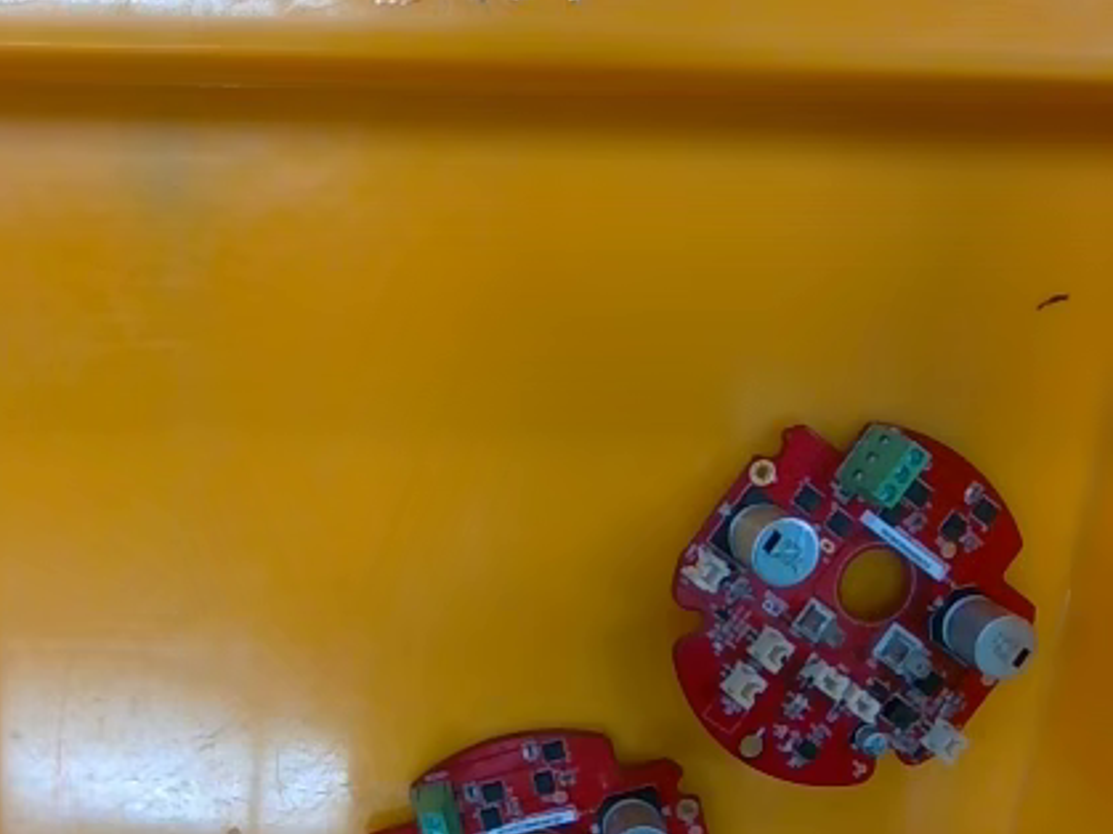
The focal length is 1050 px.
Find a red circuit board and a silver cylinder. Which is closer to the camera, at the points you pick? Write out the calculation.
Red circuit board: pixel (569, 787), depth: about 27.0 cm
Silver cylinder: pixel (779, 551), depth: about 23.0 cm
Compare the depths: 23.0 < 27.0
Closer to the camera: silver cylinder
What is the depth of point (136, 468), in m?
0.245
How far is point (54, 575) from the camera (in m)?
0.252
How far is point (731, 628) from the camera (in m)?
0.249
